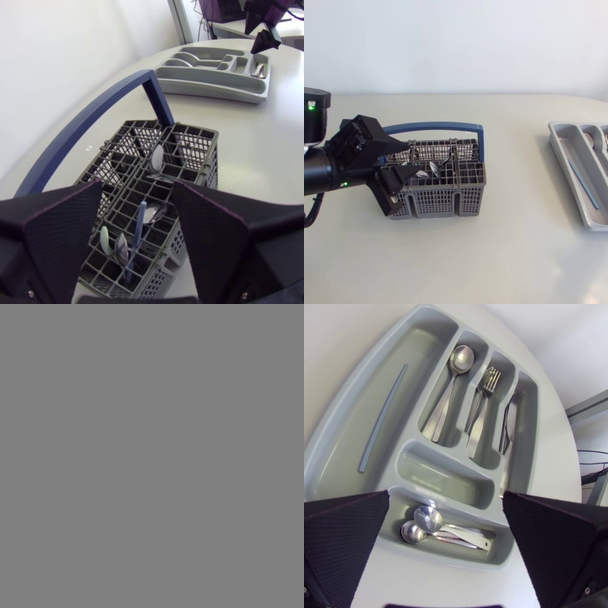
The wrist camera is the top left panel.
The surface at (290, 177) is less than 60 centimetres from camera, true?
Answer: yes
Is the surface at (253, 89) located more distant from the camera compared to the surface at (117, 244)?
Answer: yes
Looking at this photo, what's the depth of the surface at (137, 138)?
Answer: 26.1 centimetres
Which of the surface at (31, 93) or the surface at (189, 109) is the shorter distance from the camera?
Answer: the surface at (189, 109)
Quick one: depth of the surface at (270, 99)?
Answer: 40.9 centimetres
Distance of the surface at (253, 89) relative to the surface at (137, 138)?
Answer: 37.7 centimetres
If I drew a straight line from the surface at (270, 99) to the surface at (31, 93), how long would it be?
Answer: 74.4 centimetres
